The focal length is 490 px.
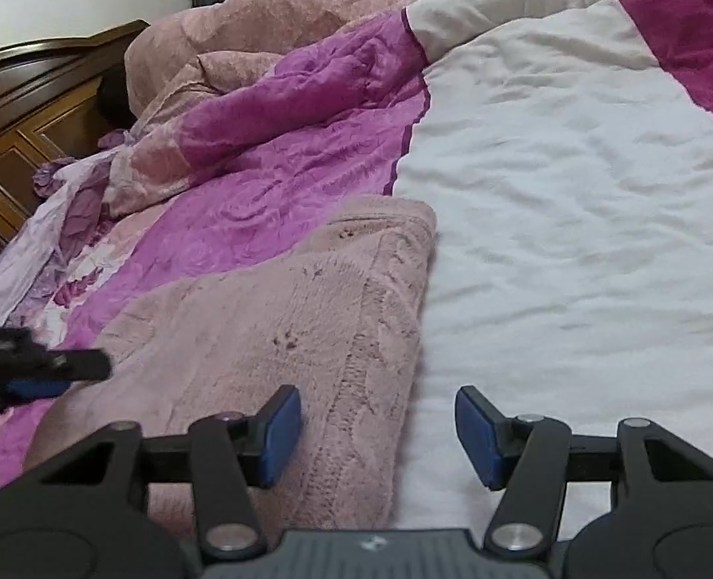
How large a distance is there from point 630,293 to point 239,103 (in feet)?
1.941

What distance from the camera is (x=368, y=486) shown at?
14.3cm

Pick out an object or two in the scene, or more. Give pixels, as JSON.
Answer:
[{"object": "white band", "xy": [597, 202]}]

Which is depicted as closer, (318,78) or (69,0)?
(318,78)

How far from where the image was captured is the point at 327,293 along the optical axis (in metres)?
0.204

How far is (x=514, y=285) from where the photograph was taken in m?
0.254

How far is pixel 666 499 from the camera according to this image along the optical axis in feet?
0.184

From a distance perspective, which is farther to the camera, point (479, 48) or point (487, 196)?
point (479, 48)

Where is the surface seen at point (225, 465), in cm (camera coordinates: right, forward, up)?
(-2.2, 7.8, -3.0)

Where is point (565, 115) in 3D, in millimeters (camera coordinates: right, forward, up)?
(178, 373, 150)

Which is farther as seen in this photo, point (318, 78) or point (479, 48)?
point (318, 78)

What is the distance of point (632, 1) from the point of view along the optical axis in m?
0.414

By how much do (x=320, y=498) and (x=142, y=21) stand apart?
229.0 cm

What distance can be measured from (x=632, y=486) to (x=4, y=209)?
4.596ft

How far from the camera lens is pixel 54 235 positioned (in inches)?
29.51

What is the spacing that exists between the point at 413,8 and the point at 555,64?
0.239m

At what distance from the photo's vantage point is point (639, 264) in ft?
0.731

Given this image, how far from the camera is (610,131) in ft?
1.058
